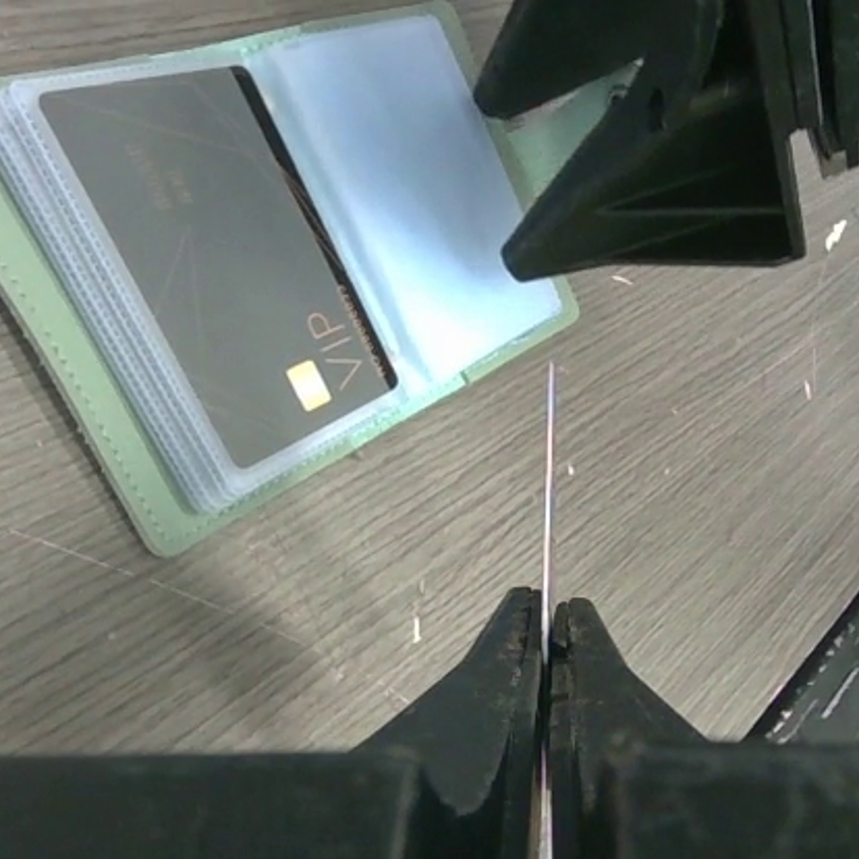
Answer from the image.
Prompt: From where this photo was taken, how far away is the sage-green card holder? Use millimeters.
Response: approx. 202 millimeters

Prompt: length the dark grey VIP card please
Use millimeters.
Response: approx. 88 millimeters

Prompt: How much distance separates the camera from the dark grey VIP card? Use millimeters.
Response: approx. 205 millimeters

